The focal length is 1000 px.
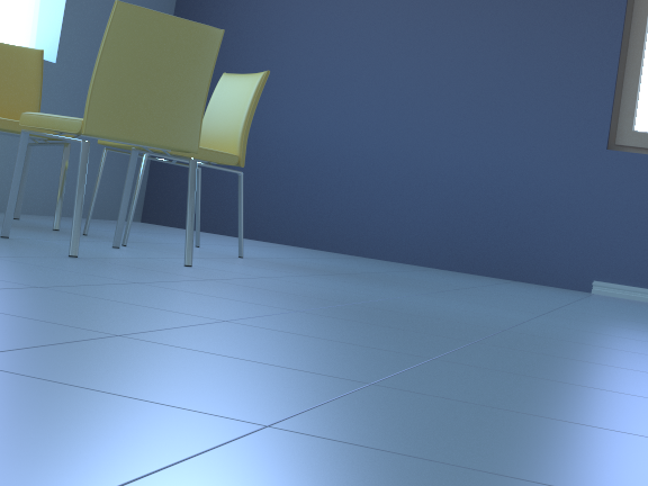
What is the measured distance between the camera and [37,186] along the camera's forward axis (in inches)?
188

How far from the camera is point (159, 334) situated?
5.12 ft

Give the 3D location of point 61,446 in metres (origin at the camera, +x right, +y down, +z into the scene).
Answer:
(-0.22, 0.17, 0.87)

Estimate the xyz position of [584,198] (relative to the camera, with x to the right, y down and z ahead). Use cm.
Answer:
(129, -22, 484)

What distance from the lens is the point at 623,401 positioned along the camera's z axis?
59.4 inches

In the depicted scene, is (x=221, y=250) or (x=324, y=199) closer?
(x=221, y=250)

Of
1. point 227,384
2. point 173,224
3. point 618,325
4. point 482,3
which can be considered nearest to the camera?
point 227,384

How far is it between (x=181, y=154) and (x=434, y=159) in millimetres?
1907

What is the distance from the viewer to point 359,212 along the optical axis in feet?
17.2

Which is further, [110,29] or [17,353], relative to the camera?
[110,29]

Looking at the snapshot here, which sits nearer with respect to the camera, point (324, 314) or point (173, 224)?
point (324, 314)

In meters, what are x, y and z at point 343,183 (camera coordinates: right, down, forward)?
(0.10, -0.31, 5.27)

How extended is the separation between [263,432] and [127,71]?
196 cm

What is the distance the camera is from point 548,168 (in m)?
4.91

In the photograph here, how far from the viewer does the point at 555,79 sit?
193 inches

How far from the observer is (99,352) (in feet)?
4.37

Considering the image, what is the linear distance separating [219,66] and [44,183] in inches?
48.6

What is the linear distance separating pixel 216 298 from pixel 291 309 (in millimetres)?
165

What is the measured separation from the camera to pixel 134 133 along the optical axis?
282cm

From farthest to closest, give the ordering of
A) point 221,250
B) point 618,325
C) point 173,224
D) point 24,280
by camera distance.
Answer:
1. point 173,224
2. point 221,250
3. point 618,325
4. point 24,280

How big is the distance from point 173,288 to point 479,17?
3234 mm

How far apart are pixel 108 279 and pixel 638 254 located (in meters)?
3.18

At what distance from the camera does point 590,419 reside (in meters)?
1.31
